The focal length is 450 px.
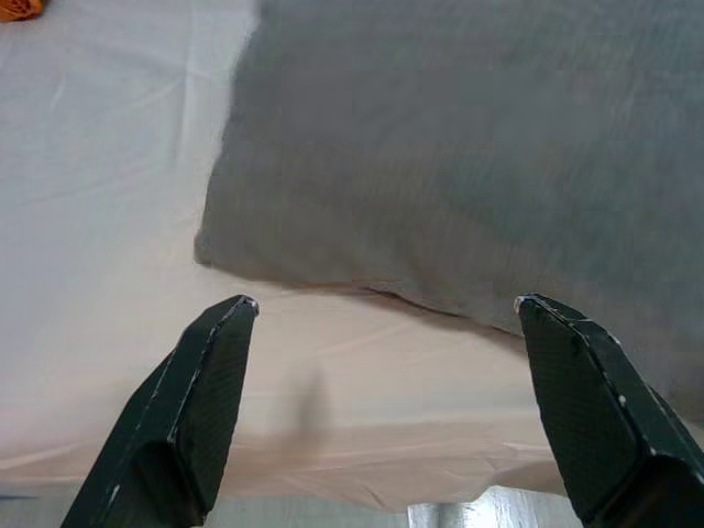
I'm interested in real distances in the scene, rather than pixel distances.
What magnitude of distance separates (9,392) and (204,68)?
1.212 ft

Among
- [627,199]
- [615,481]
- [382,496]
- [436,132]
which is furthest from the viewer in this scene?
[382,496]

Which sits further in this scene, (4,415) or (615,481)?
(4,415)

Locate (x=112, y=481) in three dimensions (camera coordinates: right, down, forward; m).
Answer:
(-0.033, 0.030, 0.061)

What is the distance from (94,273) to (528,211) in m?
0.346

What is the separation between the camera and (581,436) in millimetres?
80

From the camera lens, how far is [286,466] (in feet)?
1.039

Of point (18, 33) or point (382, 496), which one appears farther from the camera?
point (18, 33)

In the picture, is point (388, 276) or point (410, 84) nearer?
point (410, 84)

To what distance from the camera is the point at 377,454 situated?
30.1 cm

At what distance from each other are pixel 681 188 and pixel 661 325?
64mm

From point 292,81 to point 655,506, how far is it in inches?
11.27

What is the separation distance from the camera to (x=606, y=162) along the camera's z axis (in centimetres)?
21.0

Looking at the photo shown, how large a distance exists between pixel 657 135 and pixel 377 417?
22.2 cm

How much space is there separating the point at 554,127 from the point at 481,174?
0.041 m

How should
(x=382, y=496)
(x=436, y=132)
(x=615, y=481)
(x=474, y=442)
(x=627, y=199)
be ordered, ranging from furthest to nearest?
(x=382, y=496), (x=474, y=442), (x=436, y=132), (x=627, y=199), (x=615, y=481)

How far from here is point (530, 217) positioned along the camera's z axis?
224 mm

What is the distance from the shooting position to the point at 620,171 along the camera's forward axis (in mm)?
208

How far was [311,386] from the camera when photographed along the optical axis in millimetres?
307

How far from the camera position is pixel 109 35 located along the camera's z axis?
1.850 ft

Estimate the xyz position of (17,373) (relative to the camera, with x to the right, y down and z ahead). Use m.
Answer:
(-0.256, 0.082, 0.336)

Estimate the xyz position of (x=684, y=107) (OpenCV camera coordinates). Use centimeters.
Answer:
(15.3, -7.3, 20.8)

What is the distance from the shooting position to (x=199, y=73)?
1.639 ft
